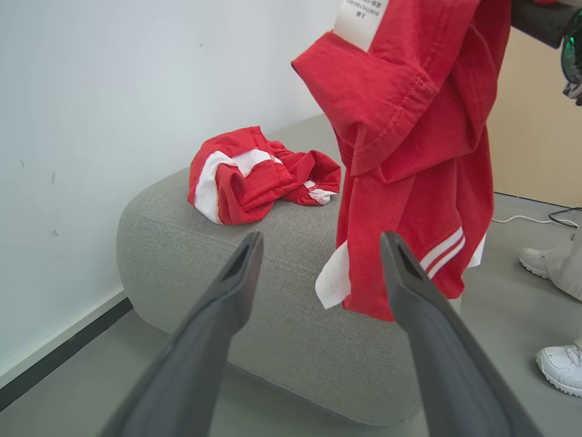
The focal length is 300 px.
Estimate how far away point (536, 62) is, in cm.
116.2
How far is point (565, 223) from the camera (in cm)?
124.2
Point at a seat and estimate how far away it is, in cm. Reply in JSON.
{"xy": [203, 267], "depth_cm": 41.5}
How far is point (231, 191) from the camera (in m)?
0.381
